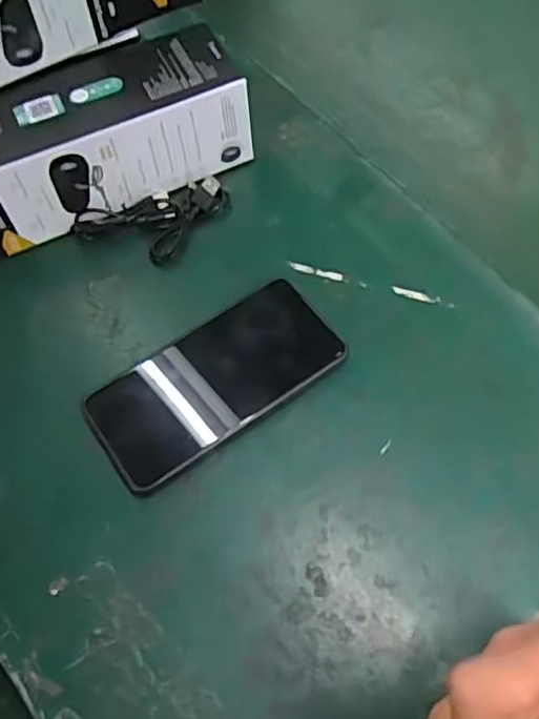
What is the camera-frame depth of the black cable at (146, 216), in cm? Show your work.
Edges: (76, 235), (229, 195)
True span across the line of sight: about 11.6 cm
Span in the image = sqrt((229 - 76)^2 + (235 - 195)^2) = 158 px
Focal length: about 670 px
Distance from the camera = focal length * true span / span in the image = 670 * 11.6 / 158 = 49.2 cm
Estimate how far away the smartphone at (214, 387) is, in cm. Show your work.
Edges: (106, 454), (316, 313)
True span across the line of sight: about 16.4 cm
Span in the image = sqrt((316 - 106)^2 + (454 - 313)^2) = 253 px
Distance from the camera = focal length * true span / span in the image = 670 * 16.4 / 253 = 43.4 cm
